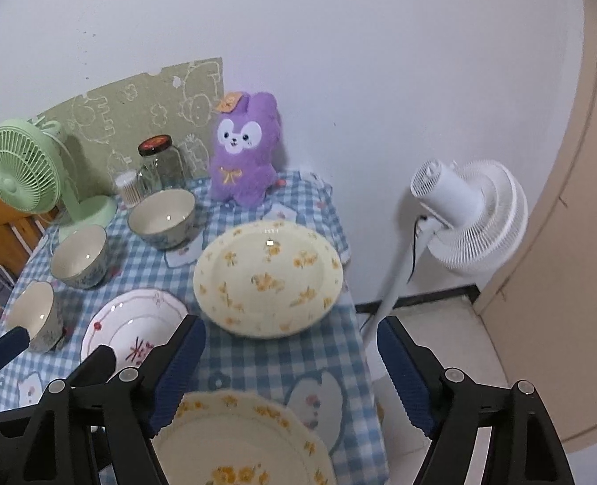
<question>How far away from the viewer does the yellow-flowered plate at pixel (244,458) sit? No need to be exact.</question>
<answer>212 mm</answer>
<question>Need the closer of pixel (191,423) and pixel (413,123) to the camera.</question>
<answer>Pixel (191,423)</answer>
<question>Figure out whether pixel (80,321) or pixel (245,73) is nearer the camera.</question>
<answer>Pixel (80,321)</answer>
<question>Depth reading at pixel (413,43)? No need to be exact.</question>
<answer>423 mm</answer>
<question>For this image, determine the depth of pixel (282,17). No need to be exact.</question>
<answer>376 mm</answer>
